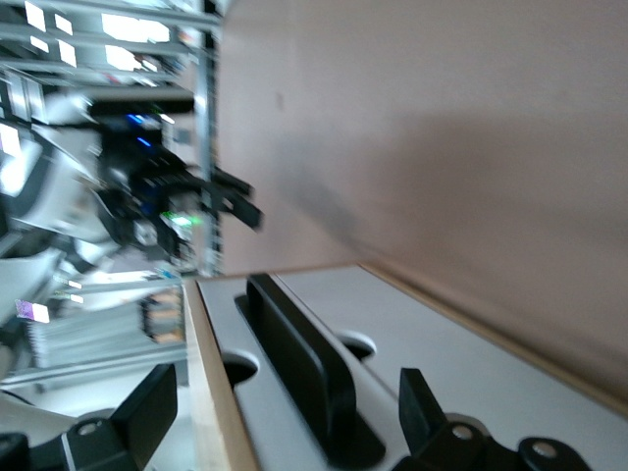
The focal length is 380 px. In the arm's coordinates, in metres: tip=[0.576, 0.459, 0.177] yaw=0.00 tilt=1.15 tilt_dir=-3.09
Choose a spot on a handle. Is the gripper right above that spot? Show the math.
Handle: at (304, 368)
Going straight down, the gripper lands at: (320, 368)
Gap right in the image ~ -0.019 m
Gap up in the image ~ -0.010 m
Image right, in the arm's axes = (cos(yaw), sin(yaw)) = (cos(0.00), sin(0.00)) = (1.000, 0.000)
Image up, in the arm's axes = (-sin(yaw), cos(yaw)) = (0.000, 1.000)
Move = gap right * image right + gap up * image up = -0.019 * (1.000, 0.000) + (-0.010) * (0.000, 1.000) = (-0.019, -0.010) m
Target = tip + move = (0.576, 0.459) + (-0.019, -0.010) = (0.557, 0.449) m
Length of the move = sqrt((-0.019)**2 + (-0.010)**2) = 0.021 m
Lined up (within 0.02 m)? 0.021 >= 0.02, so no
